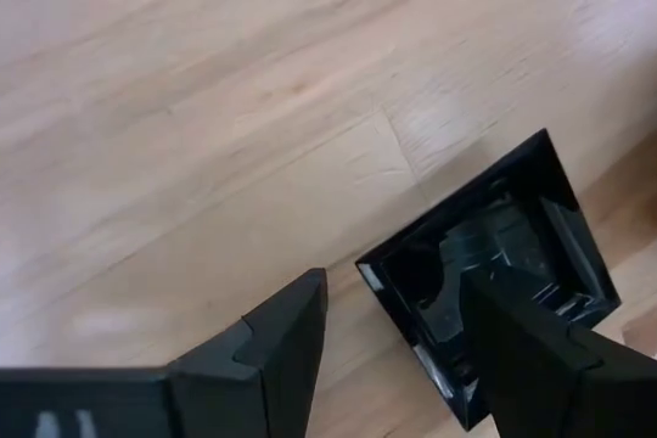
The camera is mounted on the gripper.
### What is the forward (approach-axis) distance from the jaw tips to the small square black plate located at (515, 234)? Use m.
0.011 meters.

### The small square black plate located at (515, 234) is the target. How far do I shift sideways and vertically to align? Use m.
0.034 meters to the right; 0.013 meters up.

